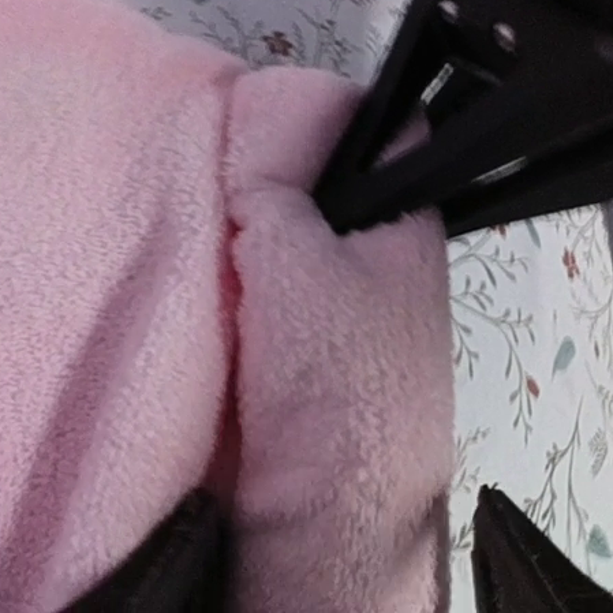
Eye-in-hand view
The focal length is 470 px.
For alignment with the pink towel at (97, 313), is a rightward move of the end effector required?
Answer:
no
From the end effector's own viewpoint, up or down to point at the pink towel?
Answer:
up
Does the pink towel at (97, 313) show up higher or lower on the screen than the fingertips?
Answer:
higher
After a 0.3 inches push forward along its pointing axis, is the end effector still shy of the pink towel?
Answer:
yes
